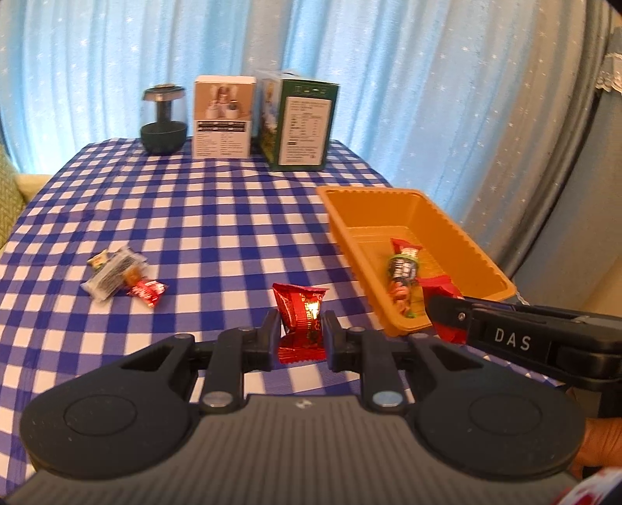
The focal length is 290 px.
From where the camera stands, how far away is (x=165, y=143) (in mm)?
604

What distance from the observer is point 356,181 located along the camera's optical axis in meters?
0.64

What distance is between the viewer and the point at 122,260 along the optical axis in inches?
12.53

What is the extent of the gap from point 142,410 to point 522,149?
1341 mm

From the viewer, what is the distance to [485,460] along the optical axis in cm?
3.5

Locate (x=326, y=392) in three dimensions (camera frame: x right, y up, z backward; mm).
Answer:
(23, -143, -256)

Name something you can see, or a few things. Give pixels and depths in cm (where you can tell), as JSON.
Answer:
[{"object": "dark lamp-like jar", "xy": [164, 121], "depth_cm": 60.6}, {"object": "tray", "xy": [350, 218]}, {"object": "red candy", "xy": [148, 292], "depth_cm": 29.8}, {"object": "red snack packet", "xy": [302, 311], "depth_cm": 15.0}]

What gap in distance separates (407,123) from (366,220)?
0.60 metres

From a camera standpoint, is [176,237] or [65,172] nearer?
[176,237]

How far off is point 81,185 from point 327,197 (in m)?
0.50

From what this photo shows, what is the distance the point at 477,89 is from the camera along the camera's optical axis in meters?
0.78

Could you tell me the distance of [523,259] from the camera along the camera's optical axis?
1.08 m

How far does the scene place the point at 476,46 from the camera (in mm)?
662

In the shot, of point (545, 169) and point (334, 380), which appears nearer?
point (334, 380)

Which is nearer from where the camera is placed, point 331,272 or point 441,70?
point 331,272

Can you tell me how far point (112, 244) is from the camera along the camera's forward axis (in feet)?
1.19

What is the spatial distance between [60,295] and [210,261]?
219mm

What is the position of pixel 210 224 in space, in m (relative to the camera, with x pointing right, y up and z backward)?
(-0.144, 0.033, -0.436)
